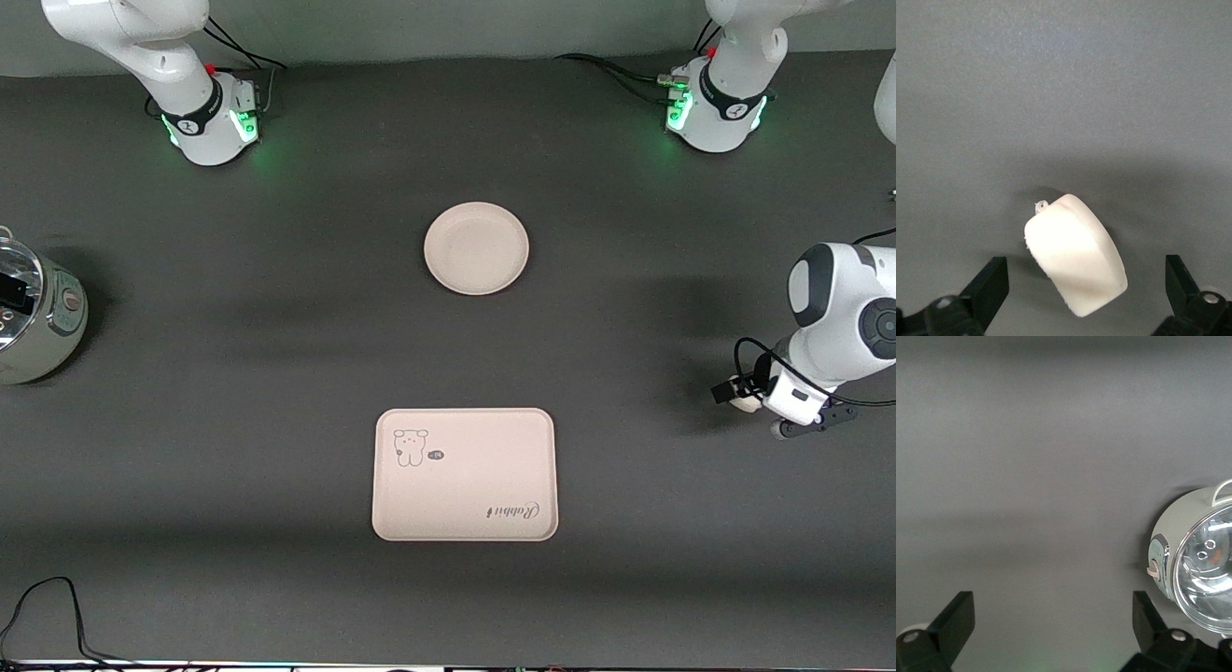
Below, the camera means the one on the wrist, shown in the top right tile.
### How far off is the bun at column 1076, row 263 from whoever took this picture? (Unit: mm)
133

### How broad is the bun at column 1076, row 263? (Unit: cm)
3.7

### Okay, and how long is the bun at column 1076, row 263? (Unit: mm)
72

